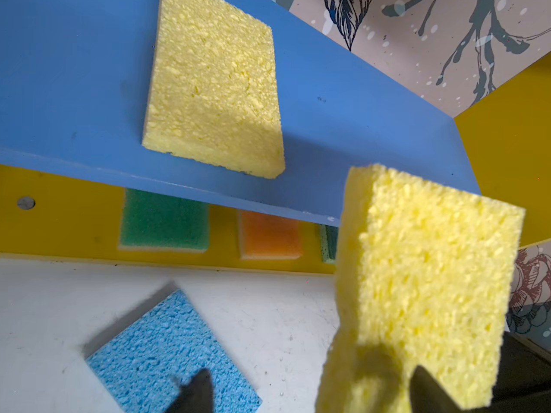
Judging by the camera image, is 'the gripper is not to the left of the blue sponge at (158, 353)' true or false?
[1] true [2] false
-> 1
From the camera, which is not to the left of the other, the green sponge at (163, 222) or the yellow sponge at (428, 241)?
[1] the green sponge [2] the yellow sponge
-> 2
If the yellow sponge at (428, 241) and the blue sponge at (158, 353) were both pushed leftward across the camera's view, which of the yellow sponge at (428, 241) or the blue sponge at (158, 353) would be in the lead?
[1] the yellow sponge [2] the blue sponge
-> 2
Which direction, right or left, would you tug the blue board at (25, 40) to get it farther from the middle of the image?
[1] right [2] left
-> 2
